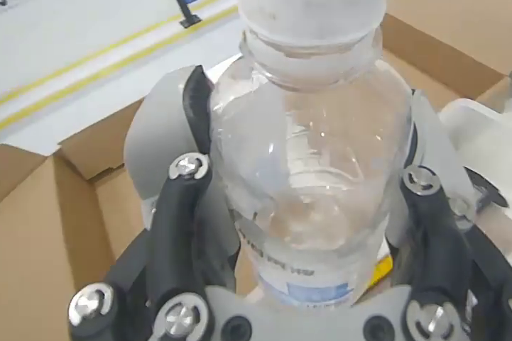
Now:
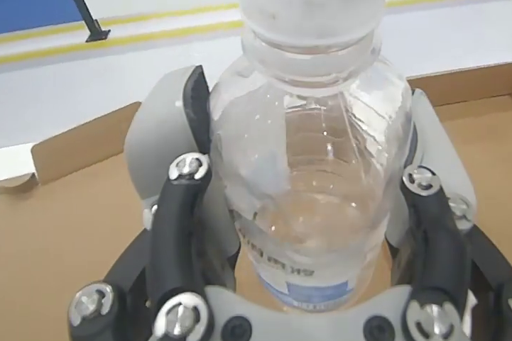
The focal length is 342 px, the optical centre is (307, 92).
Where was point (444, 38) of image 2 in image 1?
hidden
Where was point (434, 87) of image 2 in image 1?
hidden
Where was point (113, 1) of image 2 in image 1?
out of view
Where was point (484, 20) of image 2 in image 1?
out of view
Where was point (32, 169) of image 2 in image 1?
out of view
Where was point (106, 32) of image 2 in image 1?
out of view
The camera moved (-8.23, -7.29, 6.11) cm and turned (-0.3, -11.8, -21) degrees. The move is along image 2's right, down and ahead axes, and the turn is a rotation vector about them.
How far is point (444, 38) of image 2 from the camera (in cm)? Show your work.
Match in image 1: hidden, so can't triangulate
Estimated depth: about 205.5 cm
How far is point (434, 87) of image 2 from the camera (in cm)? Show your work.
Match in image 1: hidden, so can't triangulate
Estimated depth: about 50.0 cm
